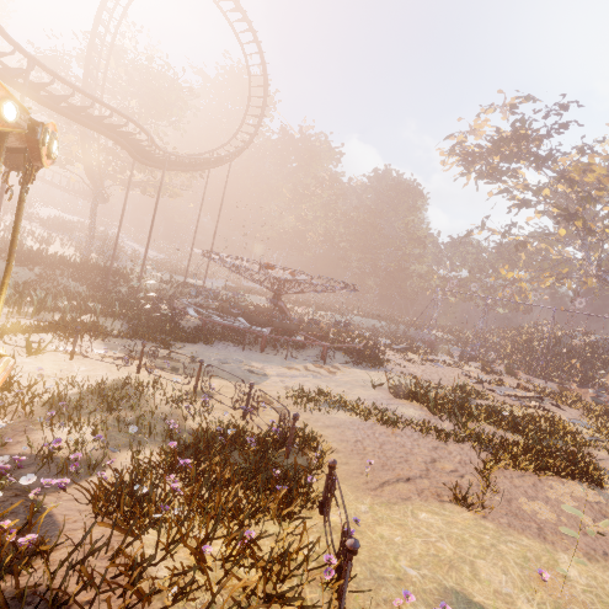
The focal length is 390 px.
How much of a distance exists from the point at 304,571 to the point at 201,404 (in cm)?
573

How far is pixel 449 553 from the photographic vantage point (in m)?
6.14

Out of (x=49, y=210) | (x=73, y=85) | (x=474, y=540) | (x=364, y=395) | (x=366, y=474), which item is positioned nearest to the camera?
(x=474, y=540)

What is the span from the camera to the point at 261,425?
996 cm

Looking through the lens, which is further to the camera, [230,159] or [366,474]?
[230,159]

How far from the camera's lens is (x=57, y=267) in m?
26.0

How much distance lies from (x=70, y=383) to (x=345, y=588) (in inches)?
361

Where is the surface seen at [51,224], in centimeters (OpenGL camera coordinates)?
(-2689, 863, -4447)

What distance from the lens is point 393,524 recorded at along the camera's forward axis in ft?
21.9

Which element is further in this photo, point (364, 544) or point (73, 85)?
point (73, 85)

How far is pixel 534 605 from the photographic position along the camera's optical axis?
17.8ft

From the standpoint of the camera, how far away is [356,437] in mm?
10539

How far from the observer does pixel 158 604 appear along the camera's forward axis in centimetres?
381

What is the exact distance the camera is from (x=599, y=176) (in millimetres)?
34216

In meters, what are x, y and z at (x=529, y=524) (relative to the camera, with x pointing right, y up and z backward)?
(4.45, -4.33, -7.52)

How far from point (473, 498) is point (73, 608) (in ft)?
22.3

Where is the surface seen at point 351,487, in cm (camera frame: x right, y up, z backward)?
(94, -354, -767)

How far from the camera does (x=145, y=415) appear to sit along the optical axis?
9.59 m

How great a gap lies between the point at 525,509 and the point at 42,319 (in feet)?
56.8

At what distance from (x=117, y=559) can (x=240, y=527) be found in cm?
130

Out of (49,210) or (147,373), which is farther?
(49,210)

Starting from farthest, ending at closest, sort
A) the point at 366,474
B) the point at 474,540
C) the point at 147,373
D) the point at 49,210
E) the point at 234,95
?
the point at 234,95
the point at 49,210
the point at 147,373
the point at 366,474
the point at 474,540

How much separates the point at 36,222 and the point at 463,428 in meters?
48.6
